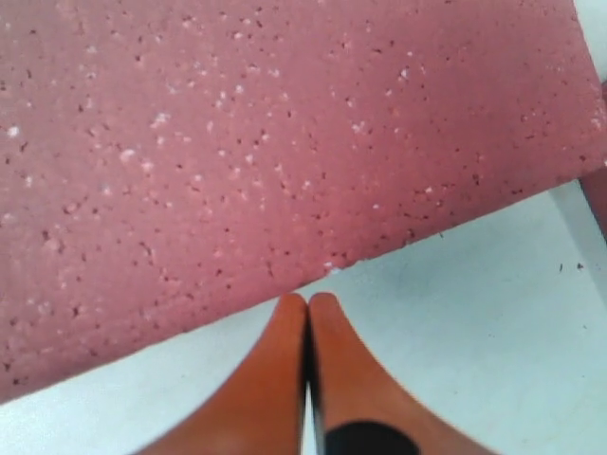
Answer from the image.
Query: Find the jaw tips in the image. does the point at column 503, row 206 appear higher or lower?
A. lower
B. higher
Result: B.
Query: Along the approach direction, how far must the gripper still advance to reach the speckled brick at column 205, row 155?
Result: 0.4 inches
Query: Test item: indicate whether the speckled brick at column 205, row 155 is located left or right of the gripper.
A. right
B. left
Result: B.
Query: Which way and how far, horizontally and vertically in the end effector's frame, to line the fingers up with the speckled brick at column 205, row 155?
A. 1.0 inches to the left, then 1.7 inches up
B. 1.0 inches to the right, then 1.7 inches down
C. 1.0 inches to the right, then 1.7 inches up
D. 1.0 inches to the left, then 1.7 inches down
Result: A.
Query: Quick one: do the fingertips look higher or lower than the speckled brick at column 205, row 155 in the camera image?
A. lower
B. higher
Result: A.
